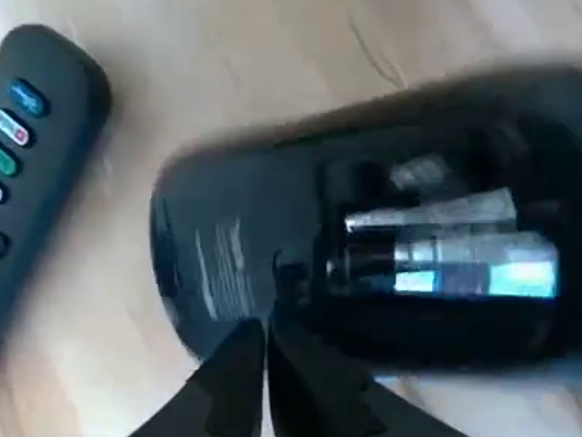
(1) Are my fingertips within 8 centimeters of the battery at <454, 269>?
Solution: Yes.
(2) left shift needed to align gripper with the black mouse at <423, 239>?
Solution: No.
